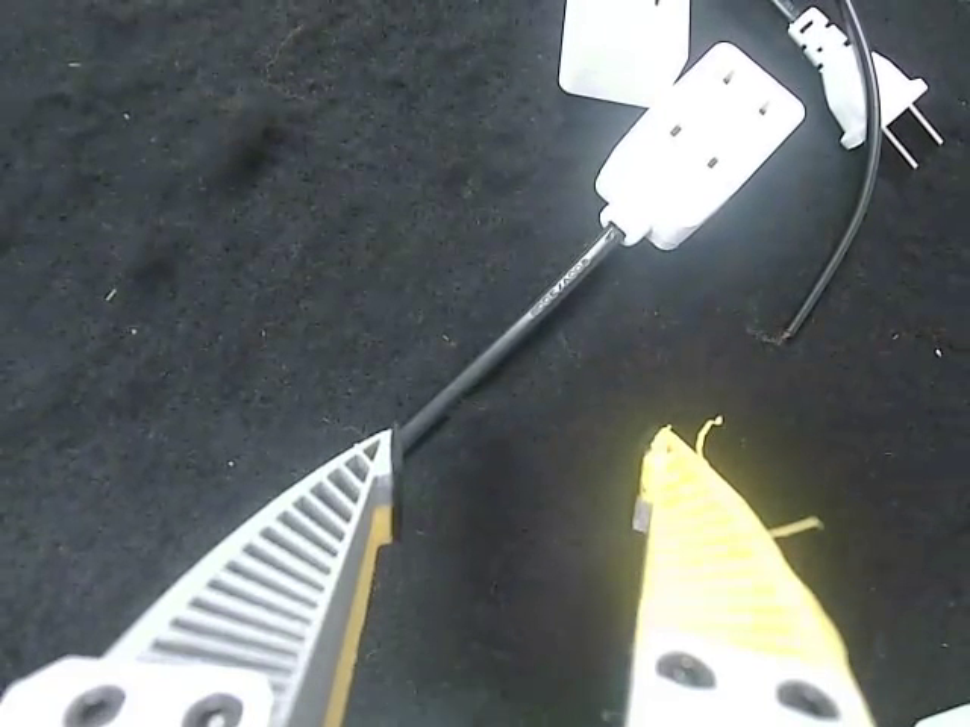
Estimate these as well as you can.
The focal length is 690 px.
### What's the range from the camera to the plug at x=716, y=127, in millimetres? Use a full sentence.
The estimated depth of the plug at x=716, y=127 from the camera is 167 millimetres.

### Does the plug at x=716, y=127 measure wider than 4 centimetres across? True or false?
False.

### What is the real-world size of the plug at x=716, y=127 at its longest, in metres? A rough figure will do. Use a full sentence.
The length of the plug at x=716, y=127 is about 0.05 metres.

